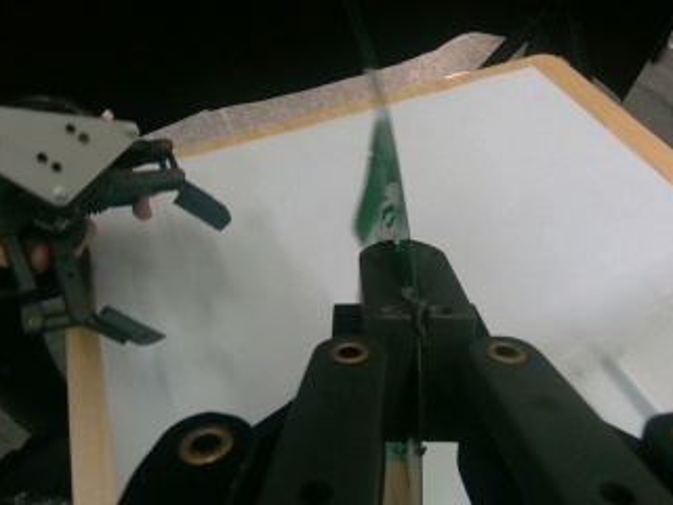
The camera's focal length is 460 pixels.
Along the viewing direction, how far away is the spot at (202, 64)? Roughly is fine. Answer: It's 1.14 m away.
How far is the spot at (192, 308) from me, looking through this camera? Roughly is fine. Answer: It's about 0.36 m away.
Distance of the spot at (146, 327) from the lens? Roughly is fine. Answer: I'd say 0.28 m.
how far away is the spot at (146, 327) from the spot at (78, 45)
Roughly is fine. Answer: Roughly 0.95 m in a straight line.
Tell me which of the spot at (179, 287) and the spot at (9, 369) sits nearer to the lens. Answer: The spot at (179, 287) is the nearer one.
